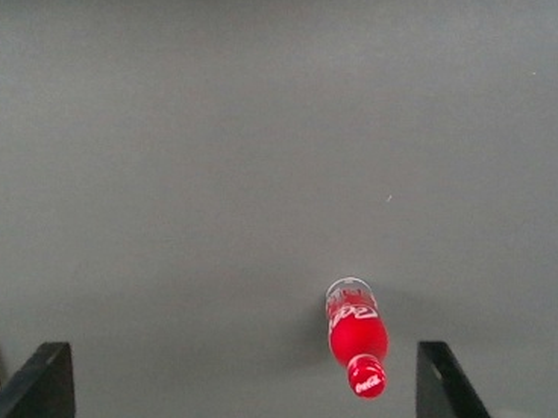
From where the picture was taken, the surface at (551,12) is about 59 cm away.
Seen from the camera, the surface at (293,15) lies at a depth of 60 cm.
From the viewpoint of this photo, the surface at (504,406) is 70 cm away.
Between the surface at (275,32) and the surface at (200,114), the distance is 11 cm.
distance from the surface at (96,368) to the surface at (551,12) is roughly 61 cm
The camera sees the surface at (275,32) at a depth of 61 cm.
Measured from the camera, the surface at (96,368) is 68 cm away.
